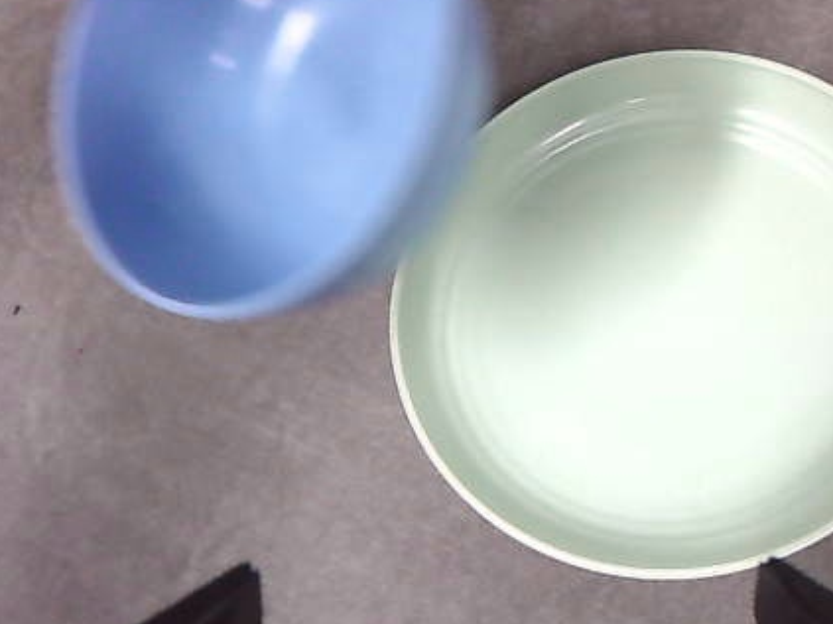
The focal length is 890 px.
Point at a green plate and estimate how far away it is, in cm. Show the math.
Position in the image: (678, 315)
Edge pixels: (545, 551), (824, 83)
Apparent size = sqrt((824 - 545)^2 + (551 - 83)^2) = 545 px
True size: about 19.8 cm
Distance = focal length * true size / apparent size = 890 * 19.8 / 545 = 32.3 cm
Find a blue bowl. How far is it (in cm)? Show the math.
Position in the image: (270, 95)
Edge pixels: (56, 113), (483, 113)
Apparent size = 483 - 56 = 427 px
True size: about 13.4 cm
Distance = focal length * true size / apparent size = 890 * 13.4 / 427 = 27.9 cm
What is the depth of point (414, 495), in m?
0.342
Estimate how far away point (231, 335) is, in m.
0.380
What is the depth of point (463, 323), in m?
0.352
